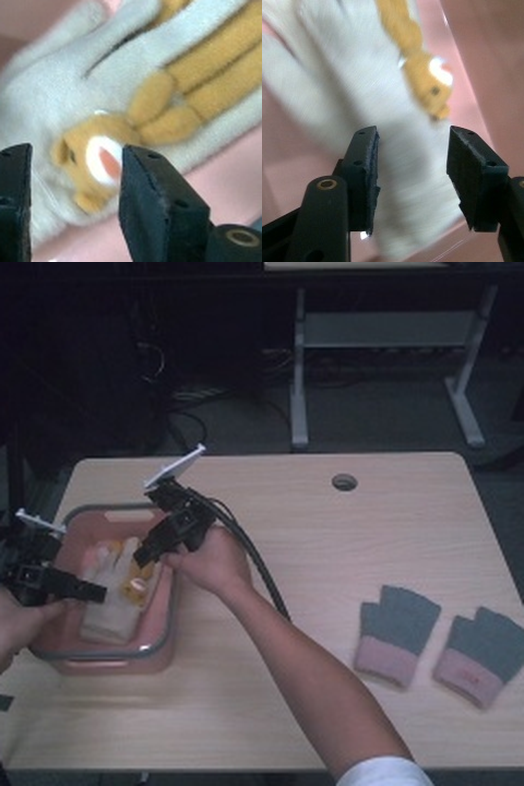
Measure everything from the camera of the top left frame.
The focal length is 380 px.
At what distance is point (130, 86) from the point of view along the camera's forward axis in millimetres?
199

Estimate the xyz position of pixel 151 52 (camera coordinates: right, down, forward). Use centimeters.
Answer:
(0.9, -4.1, 20.4)

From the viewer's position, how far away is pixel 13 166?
0.084 metres

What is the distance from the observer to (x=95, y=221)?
214mm

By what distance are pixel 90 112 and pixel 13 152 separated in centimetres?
10.1

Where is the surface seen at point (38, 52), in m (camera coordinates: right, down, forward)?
(-0.057, -0.049, 0.229)

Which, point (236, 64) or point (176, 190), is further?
point (236, 64)

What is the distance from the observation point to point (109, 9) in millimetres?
257

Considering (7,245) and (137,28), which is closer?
(7,245)

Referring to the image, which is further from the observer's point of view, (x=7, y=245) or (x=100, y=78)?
(x=100, y=78)

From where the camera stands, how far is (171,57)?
0.202 m

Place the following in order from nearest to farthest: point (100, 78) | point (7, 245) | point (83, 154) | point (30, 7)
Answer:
point (7, 245), point (83, 154), point (100, 78), point (30, 7)

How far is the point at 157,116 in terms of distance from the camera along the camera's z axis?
7.65 inches

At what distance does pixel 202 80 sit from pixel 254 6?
0.145 feet

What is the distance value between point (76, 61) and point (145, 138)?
0.057 metres

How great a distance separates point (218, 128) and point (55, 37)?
11.0cm

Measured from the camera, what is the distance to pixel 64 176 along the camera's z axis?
18.8 cm

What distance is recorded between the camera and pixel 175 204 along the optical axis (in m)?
0.077

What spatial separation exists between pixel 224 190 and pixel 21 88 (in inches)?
4.71

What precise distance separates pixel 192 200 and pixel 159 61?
0.433ft

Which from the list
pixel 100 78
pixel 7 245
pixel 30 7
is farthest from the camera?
pixel 30 7

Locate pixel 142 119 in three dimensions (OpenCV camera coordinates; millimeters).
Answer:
(5, -5, 193)

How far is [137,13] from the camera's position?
211 millimetres
